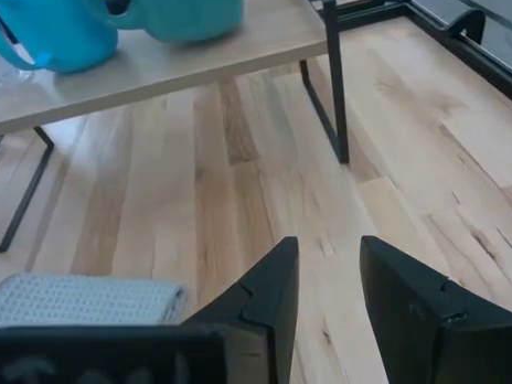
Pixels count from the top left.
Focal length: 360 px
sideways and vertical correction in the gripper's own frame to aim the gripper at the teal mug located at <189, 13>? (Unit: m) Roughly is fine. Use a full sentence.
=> The alignment correction needed for the teal mug located at <189, 13> in the end effector's frame is 0.10 m left and 0.09 m up.
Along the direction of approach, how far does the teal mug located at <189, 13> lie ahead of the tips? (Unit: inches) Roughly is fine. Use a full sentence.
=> The forward distance from the fingertips along the gripper's pointing direction to the teal mug located at <189, 13> is 10 in.
